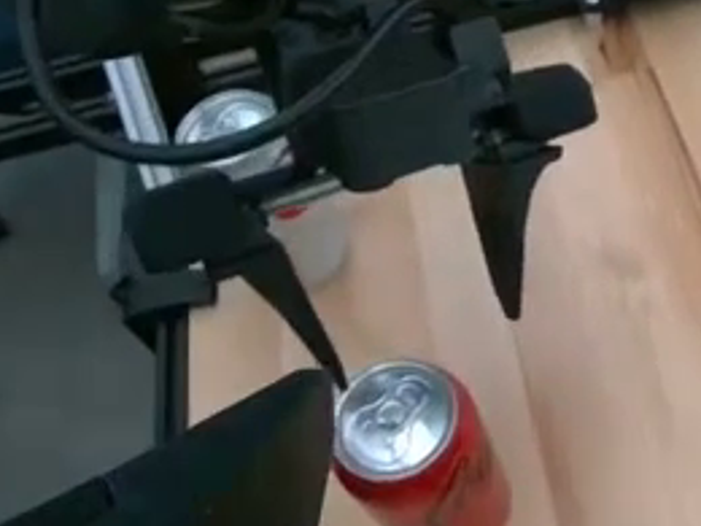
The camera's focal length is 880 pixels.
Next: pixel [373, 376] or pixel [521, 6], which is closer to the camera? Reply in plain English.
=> Pixel [373, 376], I think.
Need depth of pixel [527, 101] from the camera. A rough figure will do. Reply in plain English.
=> It's roughly 339 mm from the lens.
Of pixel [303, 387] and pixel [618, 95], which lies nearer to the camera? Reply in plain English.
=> That's pixel [303, 387].
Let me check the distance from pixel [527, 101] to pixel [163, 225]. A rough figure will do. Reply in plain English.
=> 143 mm or so.
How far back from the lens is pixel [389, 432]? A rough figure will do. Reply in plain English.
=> It's roughly 359 mm from the lens.
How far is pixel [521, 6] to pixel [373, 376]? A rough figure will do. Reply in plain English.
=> Around 371 mm, point to point.
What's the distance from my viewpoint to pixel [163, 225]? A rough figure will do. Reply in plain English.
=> Roughly 326 mm.
